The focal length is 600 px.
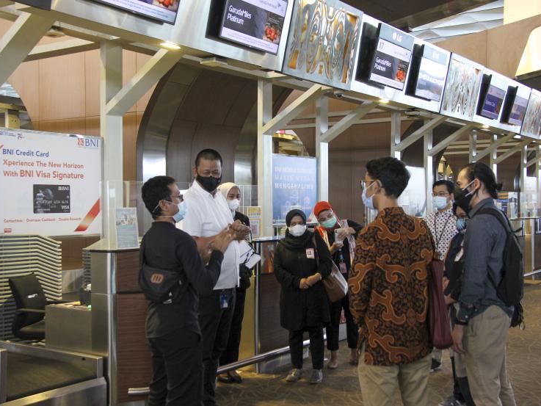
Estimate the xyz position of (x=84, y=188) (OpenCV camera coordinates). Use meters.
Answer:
(-1.74, -0.14, 5.61)

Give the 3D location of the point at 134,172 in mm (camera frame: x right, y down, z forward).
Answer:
(-2049, -465, 9048)

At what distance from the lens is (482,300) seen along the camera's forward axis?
323 cm

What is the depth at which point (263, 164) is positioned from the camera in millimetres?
7016

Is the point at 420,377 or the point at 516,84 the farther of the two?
the point at 516,84

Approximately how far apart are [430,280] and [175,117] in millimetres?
6977

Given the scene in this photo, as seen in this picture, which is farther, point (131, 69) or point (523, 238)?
point (523, 238)

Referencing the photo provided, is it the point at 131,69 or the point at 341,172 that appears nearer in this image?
the point at 131,69

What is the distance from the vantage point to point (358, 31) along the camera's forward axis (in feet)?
23.5

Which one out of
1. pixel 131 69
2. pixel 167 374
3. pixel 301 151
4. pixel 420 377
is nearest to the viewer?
pixel 420 377

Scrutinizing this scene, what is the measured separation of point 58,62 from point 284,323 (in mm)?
6987

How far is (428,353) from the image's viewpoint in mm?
2727

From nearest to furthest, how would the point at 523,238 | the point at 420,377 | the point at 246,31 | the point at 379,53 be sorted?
the point at 420,377
the point at 246,31
the point at 379,53
the point at 523,238

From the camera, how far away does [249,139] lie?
1049 centimetres

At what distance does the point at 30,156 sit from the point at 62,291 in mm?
2800

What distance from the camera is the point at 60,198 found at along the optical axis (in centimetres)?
546

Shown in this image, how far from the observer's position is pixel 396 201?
2728 millimetres

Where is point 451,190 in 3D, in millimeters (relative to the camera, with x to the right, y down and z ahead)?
(1581, -109, 5239)

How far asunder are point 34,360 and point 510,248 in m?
3.40

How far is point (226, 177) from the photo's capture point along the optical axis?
10.1 metres

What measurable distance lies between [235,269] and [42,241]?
7.26 ft

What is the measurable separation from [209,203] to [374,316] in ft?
5.26

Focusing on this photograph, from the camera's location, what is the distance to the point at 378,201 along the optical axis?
277 centimetres
